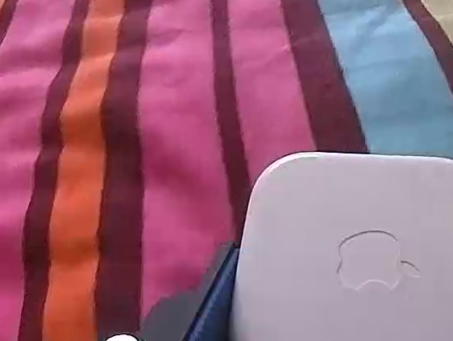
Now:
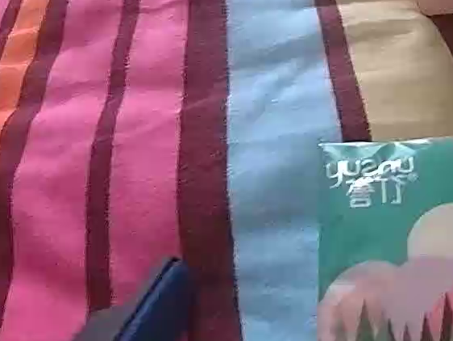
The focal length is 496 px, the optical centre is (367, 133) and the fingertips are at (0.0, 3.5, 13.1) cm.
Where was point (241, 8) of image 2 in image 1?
out of view
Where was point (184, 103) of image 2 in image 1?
[291, 40]
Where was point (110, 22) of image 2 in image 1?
out of view
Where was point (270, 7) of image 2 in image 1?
out of view
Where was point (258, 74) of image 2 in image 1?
[350, 18]
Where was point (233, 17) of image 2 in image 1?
out of view
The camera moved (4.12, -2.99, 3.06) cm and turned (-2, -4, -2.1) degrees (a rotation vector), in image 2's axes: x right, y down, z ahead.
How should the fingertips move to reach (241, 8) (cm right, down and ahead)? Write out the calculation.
Same point in image 1: out of view, so can't triangulate
Depth by eye: about 16.2 cm
Right of the camera: about -4.3 cm
Down from the camera: about -4.3 cm
Offset = (right, down, depth) - fingertips = (-4.3, -4.3, 16.2) - (0.0, 3.5, 13.1) = (-4.3, -7.8, 3.1) cm
Between the fingers? no
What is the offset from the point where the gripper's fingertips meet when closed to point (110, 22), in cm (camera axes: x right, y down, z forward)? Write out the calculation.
Same point in image 1: out of view, so can't triangulate
Depth by eye: about 16.1 cm
Right of the camera: about -9.4 cm
Down from the camera: about -4.1 cm
Offset = (right, down, depth) - fingertips = (-9.4, -4.1, 16.1) - (0.0, 3.5, 13.1) = (-9.4, -7.6, 3.0) cm
Between the fingers? no
